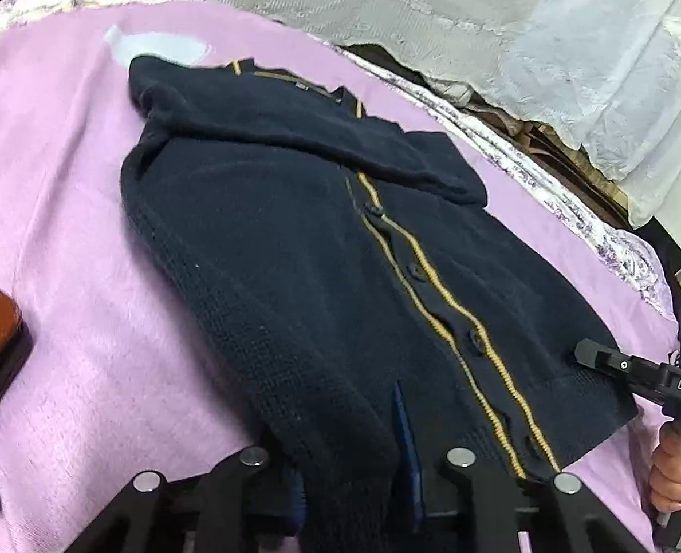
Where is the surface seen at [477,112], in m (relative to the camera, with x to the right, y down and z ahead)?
(0.325, -0.406, 0.746)

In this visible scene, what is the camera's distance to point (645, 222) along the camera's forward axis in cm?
81.3

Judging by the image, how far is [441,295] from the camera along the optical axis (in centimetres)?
19.9

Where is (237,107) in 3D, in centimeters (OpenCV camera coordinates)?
(-7.6, -12.5, 23.0)

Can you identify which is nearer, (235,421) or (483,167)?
(235,421)

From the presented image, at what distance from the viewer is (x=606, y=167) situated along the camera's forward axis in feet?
2.41

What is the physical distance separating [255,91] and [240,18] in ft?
1.41

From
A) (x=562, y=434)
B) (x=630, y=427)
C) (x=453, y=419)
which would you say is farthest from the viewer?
(x=630, y=427)

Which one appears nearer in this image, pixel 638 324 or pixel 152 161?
pixel 152 161

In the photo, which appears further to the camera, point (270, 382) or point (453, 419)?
point (453, 419)

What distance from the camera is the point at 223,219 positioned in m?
0.16

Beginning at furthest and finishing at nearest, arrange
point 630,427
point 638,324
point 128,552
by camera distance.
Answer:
point 638,324, point 630,427, point 128,552

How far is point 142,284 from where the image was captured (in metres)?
0.13

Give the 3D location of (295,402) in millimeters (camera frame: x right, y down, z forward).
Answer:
(-13, 34, 92)

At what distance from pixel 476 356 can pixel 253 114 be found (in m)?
0.22

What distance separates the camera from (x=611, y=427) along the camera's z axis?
17.8 cm

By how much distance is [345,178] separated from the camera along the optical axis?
0.25 metres

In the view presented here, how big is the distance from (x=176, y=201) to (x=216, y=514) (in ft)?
0.46

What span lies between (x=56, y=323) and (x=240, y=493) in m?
0.10

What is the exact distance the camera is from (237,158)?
7.71 inches

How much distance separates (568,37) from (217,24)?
2.447 feet

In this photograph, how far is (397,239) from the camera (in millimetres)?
226

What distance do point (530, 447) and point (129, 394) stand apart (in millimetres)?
179
